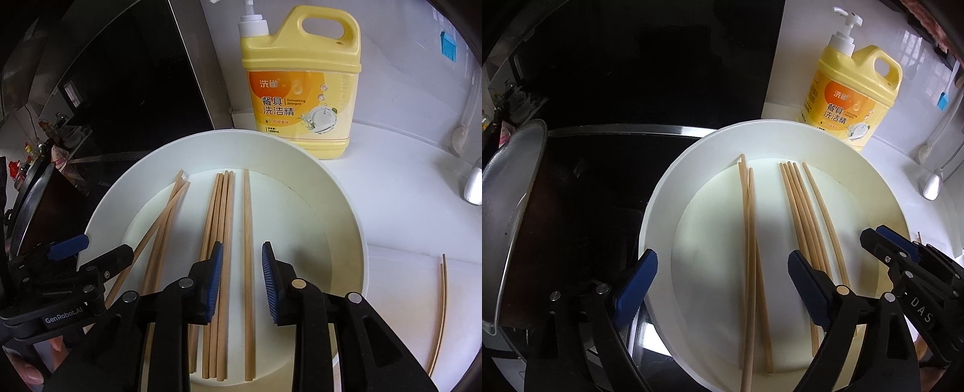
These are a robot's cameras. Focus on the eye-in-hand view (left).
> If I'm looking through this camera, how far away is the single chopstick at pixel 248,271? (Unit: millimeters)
Approximately 169 mm
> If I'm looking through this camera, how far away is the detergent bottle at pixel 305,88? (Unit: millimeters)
Approximately 166 mm
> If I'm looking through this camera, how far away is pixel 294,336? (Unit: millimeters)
Approximately 128 mm
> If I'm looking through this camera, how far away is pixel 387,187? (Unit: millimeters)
Approximately 211 mm
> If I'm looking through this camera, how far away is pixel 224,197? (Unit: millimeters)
Approximately 218 mm
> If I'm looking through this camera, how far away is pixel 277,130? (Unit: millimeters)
Approximately 227 mm
